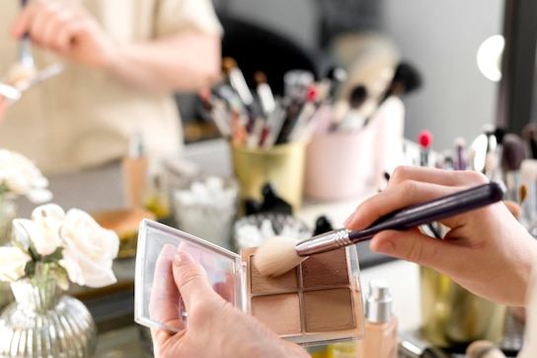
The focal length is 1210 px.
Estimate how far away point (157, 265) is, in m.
0.80
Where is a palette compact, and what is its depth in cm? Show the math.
Pixel: (252, 291)
Opposite edges: (135, 269), (362, 307)
Size in pixels = √((362 − 135)² + (307 − 269)²) = 230 px
Physical size ≈ 15.7 cm
Depth = focal length × physical size ÷ size in pixels = 1210 × 15.7 ÷ 230 = 82.6 cm
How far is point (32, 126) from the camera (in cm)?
108.1
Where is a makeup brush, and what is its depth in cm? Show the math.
Pixel: (398, 220)
Opposite edges: (256, 263), (502, 190)
Size in pixels = √((502 − 256)² + (263 − 190)²) = 257 px
Physical size ≈ 16.3 cm
Depth = focal length × physical size ÷ size in pixels = 1210 × 16.3 ÷ 257 = 76.7 cm
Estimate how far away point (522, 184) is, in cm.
102.4
